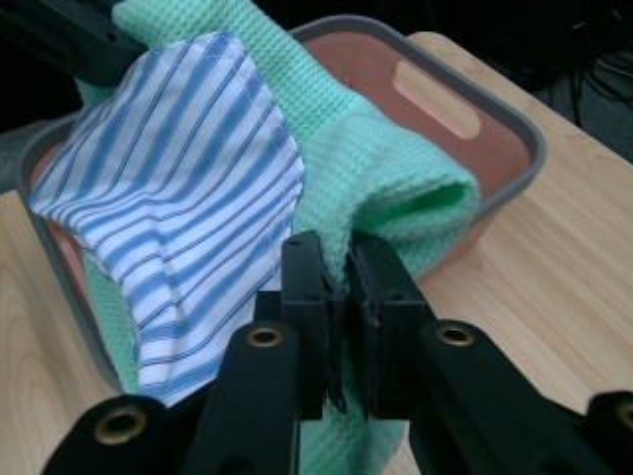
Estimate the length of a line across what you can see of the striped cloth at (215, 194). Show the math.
True size ≈ 6.8 cm
Edges: (99, 264), (295, 148)
Size in the image = √((295 − 99)² + (264 − 148)²) = 228 px
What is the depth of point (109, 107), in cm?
13.4
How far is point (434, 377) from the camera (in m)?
0.07
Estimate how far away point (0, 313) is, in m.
0.28
